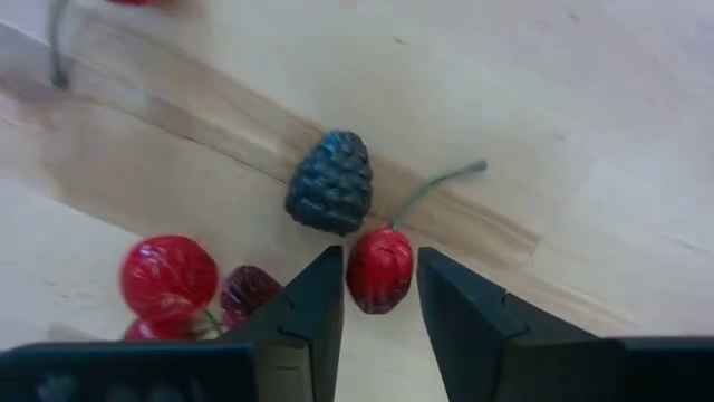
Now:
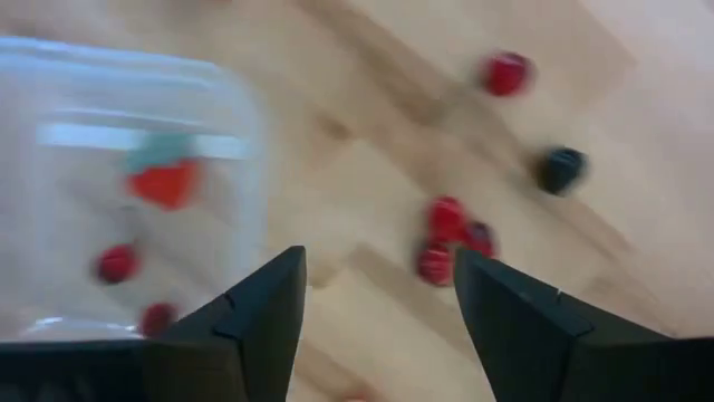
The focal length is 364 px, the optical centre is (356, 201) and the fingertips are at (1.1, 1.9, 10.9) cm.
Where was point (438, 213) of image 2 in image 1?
[133, 275]
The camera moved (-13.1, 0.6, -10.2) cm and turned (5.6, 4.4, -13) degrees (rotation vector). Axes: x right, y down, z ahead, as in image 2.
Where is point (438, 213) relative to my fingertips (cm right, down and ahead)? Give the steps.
In image 1: (133, 275)
Lens distortion: small
Without the rotation = (133, 275) rotated by (-5.6, -4.4, 13) degrees = (72, 258)
Disparity in x = 72 - 438 = -366 px
Pixels from centre = 72 - 356 = -284 px
Depth = (focal length * move right - pixels from centre * move ahead) / disparity = (364 * (-13.1) - (-284) * (-10.2)) / (-366) = (-4768.4 - 2896.8) / (-366) = -7665.2 / (-366) = 20.9 cm
Right of the camera = (x - centre x) * depth / focal length = (438 - 356) * 20.9 / 364 = 4.7 cm
Down from the camera = (y - centre y) * depth / focal length = (213 - 201) * 20.9 / 364 = 0.7 cm
Offset = (right, down, depth) - fingertips = (4.7, 0.7, 20.9) - (1.1, 1.9, 10.9) = (3.6, -1.2, 10.0) cm
Between the fingers? no
